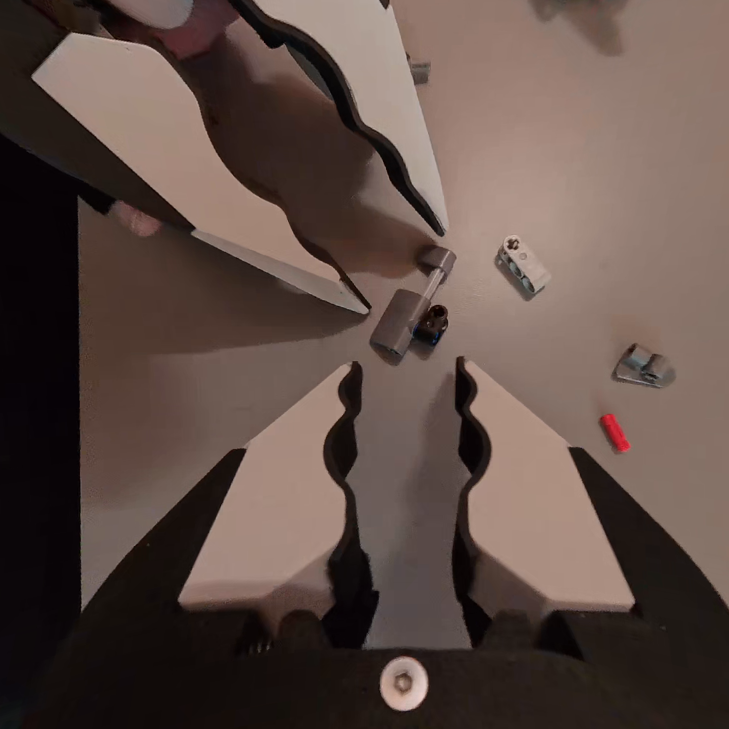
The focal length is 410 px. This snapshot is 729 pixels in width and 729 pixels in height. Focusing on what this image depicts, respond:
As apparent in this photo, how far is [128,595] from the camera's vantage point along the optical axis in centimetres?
6.4

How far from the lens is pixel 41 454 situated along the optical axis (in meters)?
0.18

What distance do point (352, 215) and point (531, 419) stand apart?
116mm

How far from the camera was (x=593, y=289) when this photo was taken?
15.9 cm

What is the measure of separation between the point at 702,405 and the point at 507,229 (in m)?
0.10

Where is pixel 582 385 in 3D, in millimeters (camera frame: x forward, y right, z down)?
(154, 88, 9)

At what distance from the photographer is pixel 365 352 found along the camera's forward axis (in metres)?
0.17

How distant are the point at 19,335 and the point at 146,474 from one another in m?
0.07

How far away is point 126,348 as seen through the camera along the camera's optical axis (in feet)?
0.57

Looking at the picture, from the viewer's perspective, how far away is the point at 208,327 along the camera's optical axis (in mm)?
173

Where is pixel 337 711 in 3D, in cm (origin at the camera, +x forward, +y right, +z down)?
(4.4, -0.3, 4.0)

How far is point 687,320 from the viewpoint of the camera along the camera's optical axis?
6.01 inches

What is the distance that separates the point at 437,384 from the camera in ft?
0.53

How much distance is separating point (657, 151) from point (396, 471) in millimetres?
169

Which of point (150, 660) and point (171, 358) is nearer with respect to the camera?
point (150, 660)

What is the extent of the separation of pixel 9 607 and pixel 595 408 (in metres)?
0.29

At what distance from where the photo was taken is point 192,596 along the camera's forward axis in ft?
0.21

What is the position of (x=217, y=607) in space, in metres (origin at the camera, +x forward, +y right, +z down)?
(0.061, -0.022, 0.037)

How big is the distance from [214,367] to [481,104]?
0.503 feet
